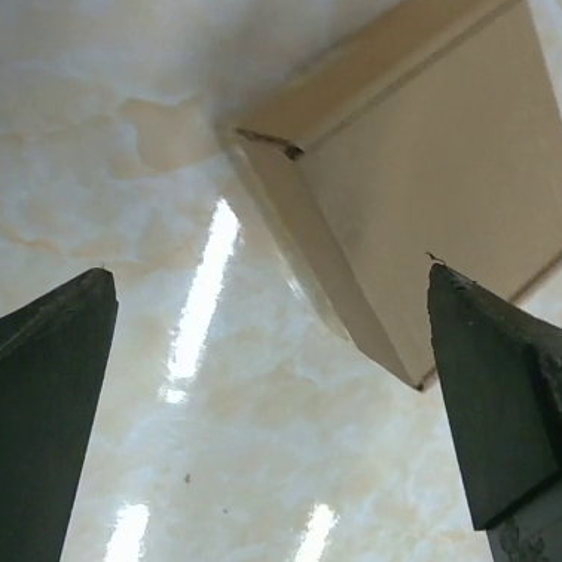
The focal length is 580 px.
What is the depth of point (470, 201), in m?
0.203
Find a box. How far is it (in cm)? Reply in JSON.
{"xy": [417, 147], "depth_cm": 18.8}
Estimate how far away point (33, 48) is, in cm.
19.1
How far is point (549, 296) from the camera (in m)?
0.327
